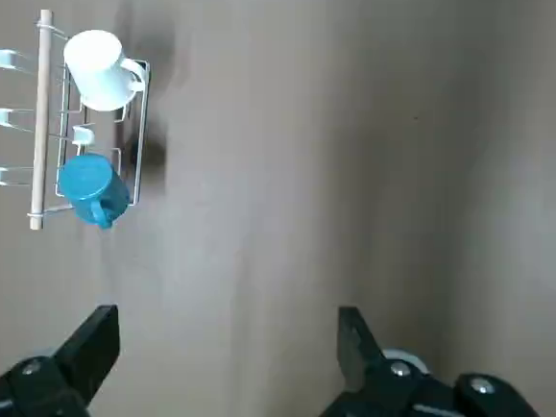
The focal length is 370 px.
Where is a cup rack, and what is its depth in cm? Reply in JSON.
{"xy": [2, 59], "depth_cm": 42.6}
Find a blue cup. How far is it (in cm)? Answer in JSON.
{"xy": [89, 182], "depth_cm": 44.7}
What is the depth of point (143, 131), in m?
0.589
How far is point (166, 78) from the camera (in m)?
0.580
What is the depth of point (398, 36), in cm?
55.6
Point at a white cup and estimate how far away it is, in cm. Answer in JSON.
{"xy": [108, 80], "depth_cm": 43.8}
